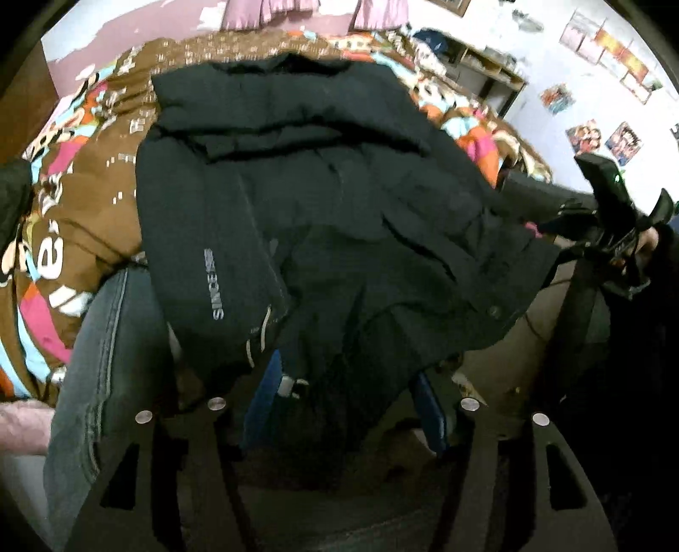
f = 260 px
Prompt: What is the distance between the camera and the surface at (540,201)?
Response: 14.5 inches

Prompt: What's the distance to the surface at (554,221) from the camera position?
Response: 9.6 inches

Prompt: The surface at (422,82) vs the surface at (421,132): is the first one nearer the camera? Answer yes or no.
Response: no

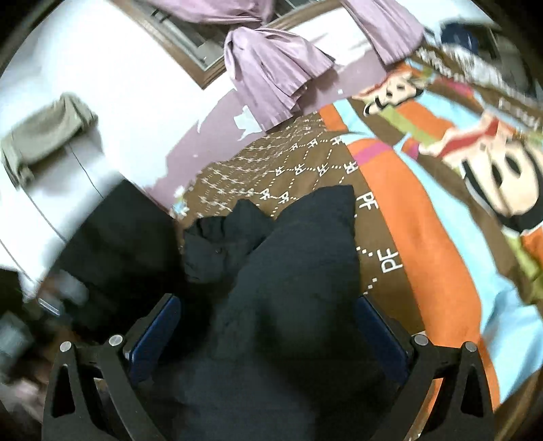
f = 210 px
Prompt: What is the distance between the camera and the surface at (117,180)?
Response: 47.3 inches

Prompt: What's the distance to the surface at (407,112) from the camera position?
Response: 17.7 inches

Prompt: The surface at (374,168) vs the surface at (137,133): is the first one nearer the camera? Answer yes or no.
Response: yes

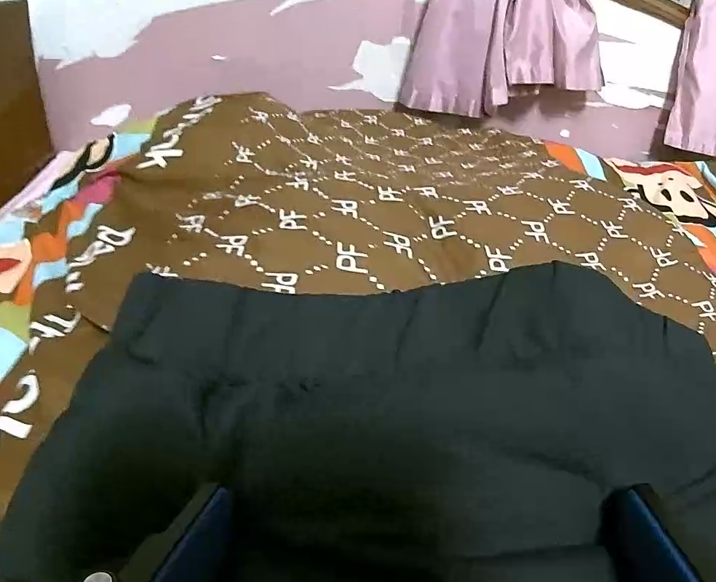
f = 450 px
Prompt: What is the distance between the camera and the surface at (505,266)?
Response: 16.6 inches

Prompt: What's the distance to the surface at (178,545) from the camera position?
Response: 3.1 inches

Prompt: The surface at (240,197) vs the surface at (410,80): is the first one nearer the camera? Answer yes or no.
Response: yes

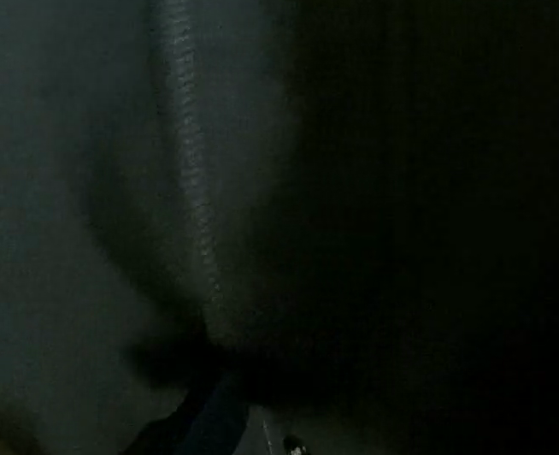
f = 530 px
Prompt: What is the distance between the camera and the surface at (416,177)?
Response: 3.2 inches

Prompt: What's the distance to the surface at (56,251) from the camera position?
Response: 4.7 inches

